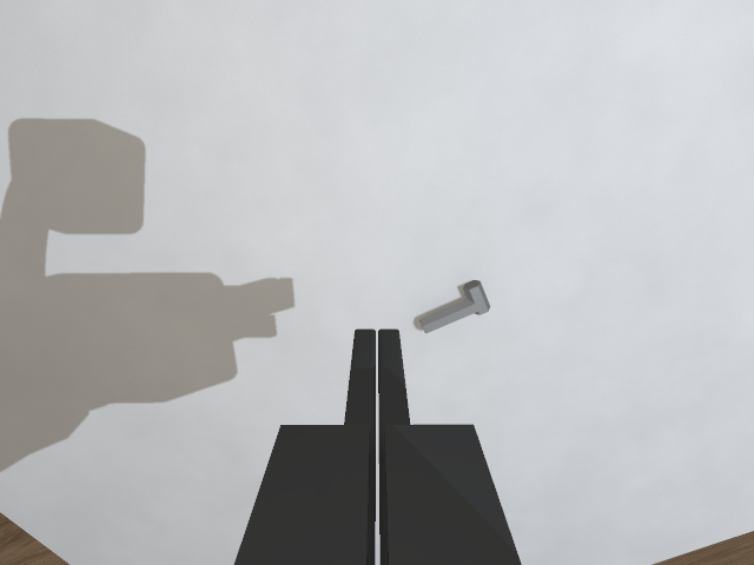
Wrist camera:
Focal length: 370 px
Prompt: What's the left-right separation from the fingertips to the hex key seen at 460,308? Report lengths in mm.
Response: right 44

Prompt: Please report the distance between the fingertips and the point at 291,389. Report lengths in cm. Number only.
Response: 12.4

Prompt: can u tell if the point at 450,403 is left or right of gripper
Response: right

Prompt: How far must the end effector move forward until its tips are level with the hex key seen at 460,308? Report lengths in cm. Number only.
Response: 7.6

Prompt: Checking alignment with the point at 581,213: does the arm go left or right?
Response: right

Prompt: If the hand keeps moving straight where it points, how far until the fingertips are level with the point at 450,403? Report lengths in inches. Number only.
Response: 3.3

